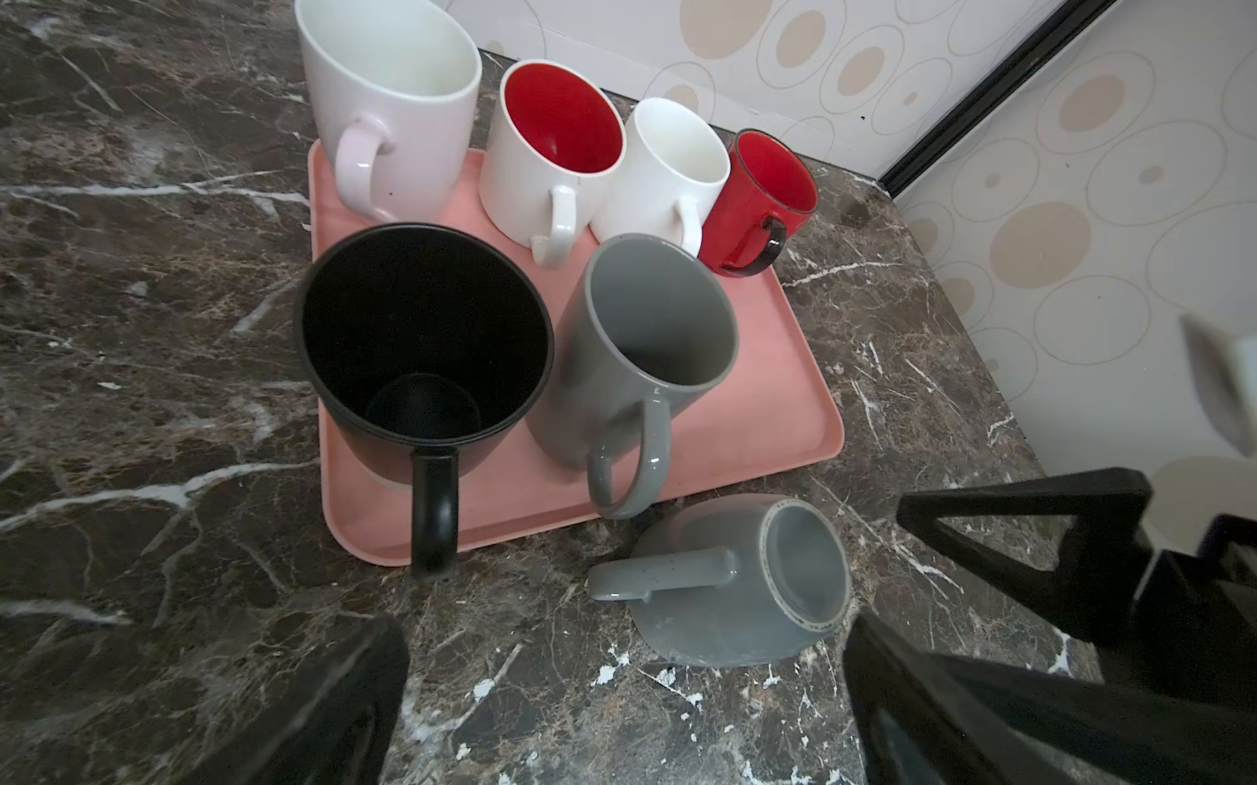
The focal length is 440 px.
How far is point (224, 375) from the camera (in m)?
0.22
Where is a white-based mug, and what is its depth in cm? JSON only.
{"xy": [390, 58], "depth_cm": 24.2}
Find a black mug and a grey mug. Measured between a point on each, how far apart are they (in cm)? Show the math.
Black mug: pixel (421, 317), depth ≈ 21.1 cm
Grey mug: pixel (730, 584), depth ≈ 19.1 cm
Gap across the image ≈ 18.2 cm
Depth gap = 21.1 − 19.1 = 2.0 cm
Distance = √(gap across the image² + depth gap²) = √(18.2² + 2.0²) = 18.3 cm
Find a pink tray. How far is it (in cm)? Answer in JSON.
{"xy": [766, 423], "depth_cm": 35.9}
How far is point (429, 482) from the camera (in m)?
0.15
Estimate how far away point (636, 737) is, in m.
0.23
